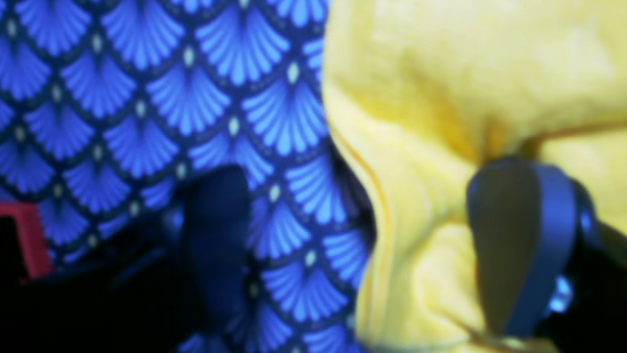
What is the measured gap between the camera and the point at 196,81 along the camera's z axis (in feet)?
0.455

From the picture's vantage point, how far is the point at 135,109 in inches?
5.87

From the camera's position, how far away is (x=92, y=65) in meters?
0.152

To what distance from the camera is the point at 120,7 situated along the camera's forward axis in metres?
0.144

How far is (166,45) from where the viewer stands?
0.140 m

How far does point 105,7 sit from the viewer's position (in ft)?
0.477

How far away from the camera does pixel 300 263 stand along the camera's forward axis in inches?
5.39

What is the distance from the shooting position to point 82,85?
0.507ft

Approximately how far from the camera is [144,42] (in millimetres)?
143
